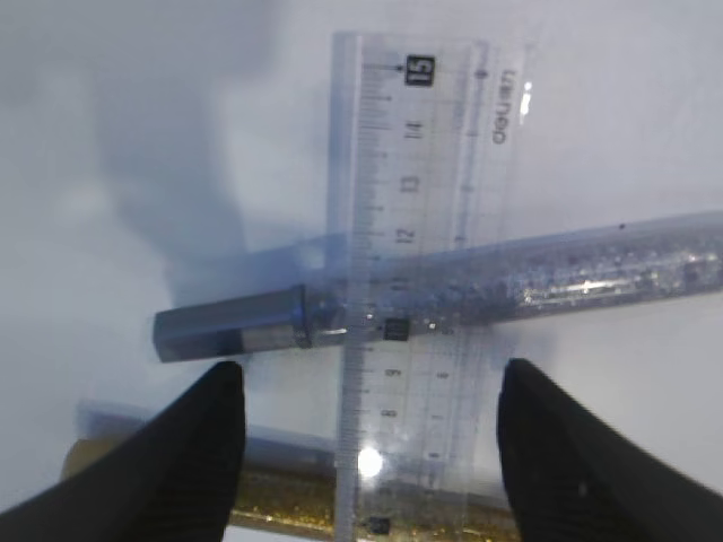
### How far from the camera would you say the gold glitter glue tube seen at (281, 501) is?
Roughly 5.2 inches.

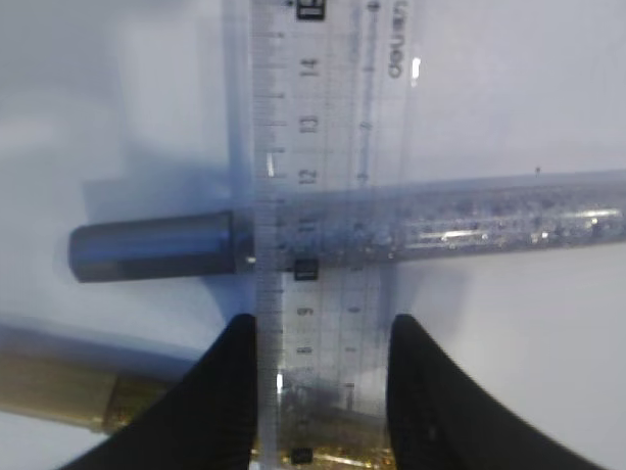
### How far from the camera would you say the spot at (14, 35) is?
Roughly 3.7 inches.

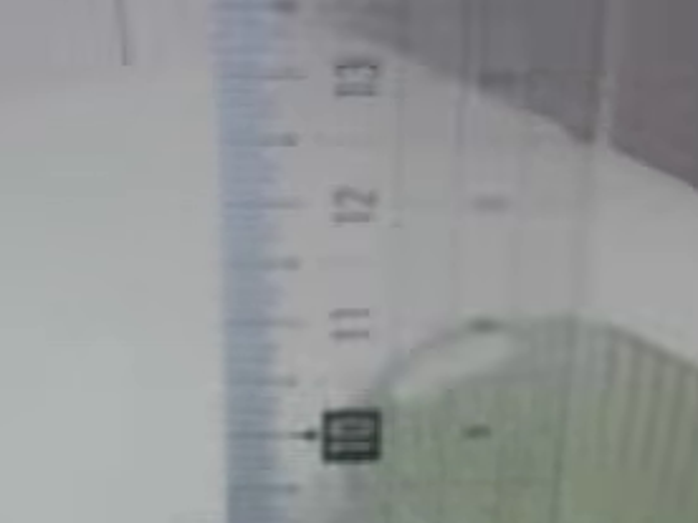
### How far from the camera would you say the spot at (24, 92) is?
Roughly 40.1 inches.

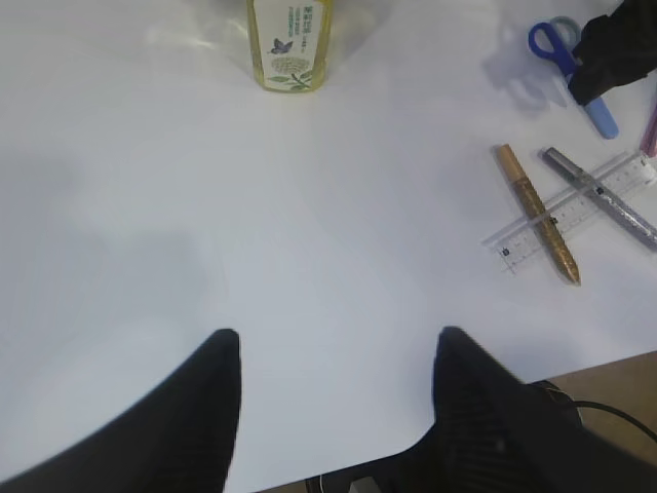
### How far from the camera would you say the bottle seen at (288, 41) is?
Roughly 13.8 inches.

